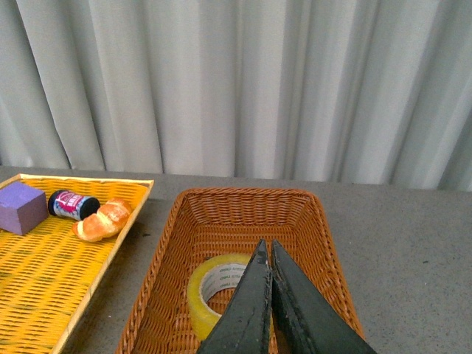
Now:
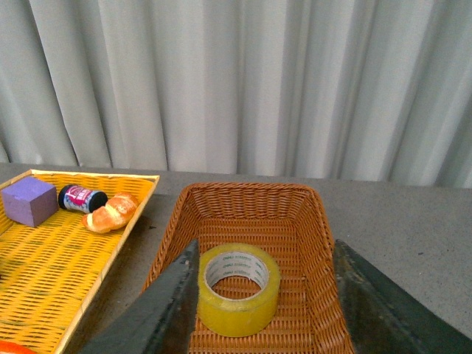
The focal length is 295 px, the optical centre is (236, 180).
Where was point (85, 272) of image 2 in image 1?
[75, 284]
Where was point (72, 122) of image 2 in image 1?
[63, 124]
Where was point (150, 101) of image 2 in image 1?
[144, 102]
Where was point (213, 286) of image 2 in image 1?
[209, 299]
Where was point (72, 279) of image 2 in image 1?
[61, 292]
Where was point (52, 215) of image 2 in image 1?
[42, 222]
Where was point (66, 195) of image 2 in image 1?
[56, 201]
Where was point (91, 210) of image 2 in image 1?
[82, 217]
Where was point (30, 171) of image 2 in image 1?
[19, 176]
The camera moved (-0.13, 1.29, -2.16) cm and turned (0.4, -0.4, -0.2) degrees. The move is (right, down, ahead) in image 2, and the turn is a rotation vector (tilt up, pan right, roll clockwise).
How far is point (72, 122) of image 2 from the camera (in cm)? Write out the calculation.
Match in image 1: (63, 124)
Lens distortion: small
Without the rotation = (63, 124) rotated by (-0.4, 0.4, 0.2) degrees = (66, 126)
Disparity in x = 66 - 72 = -6 px, too small to triangulate
Depth by eye ≈ 66.5 cm
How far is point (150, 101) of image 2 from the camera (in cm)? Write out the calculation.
Match in image 1: (144, 102)
Lens distortion: small
Without the rotation = (144, 102) rotated by (-0.4, 0.4, 0.2) degrees = (147, 104)
Disparity in x = 147 - 150 = -3 px, too small to triangulate
Depth by eye ≈ 63.9 cm
